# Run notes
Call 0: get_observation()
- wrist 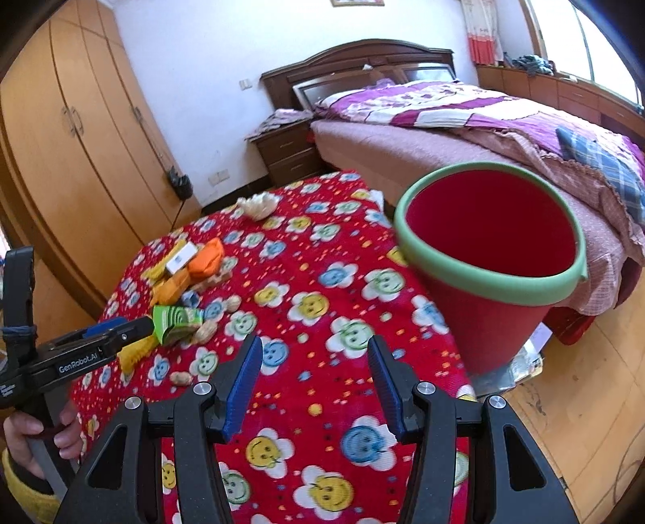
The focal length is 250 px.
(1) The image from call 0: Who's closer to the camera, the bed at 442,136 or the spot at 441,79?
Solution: The bed at 442,136 is closest.
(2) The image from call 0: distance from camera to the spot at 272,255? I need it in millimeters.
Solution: That's 318 millimeters.
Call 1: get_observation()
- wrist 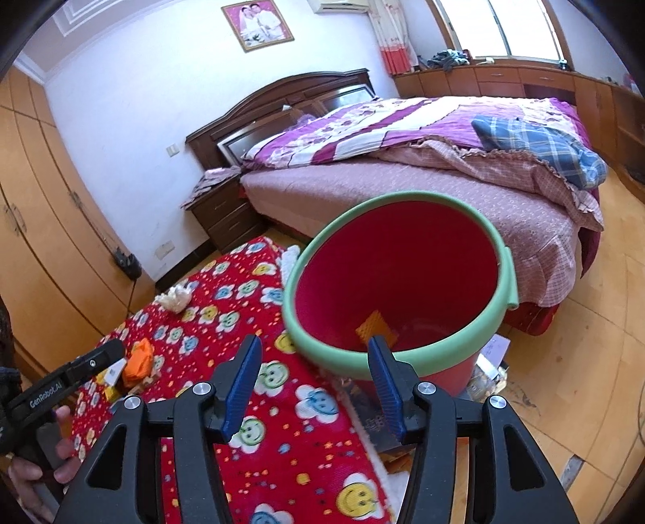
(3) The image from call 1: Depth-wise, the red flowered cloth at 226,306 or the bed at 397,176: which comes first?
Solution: The red flowered cloth is closest.
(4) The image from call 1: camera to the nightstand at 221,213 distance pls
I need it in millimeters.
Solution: I'd estimate 1680 millimeters.
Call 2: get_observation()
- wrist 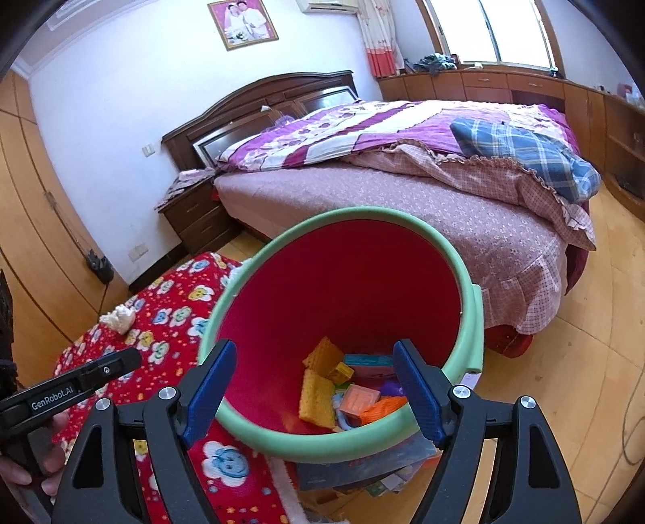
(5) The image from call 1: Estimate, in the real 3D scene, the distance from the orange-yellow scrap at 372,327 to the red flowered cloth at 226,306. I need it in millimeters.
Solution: Straight line: 239 millimeters.
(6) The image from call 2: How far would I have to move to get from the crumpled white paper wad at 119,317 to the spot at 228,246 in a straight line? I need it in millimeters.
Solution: About 1512 millimeters, straight-line.
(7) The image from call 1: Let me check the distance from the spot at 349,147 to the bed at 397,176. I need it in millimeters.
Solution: Estimated: 360 millimeters.
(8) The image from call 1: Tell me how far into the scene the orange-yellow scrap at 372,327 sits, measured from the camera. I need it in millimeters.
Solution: The orange-yellow scrap at 372,327 sits about 410 millimeters away.
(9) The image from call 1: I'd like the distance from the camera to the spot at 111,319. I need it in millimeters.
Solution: It's about 877 millimeters away.
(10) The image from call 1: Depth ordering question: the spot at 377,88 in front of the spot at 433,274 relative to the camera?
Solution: No
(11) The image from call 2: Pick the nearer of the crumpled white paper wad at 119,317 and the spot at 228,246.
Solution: The crumpled white paper wad at 119,317 is the nearer one.
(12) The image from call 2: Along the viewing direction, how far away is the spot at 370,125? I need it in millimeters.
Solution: Roughly 1172 millimeters.
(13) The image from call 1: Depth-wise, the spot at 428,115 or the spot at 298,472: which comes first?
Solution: The closer one is the spot at 298,472.
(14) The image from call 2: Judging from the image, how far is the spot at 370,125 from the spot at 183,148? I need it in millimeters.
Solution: Approximately 1437 millimeters.
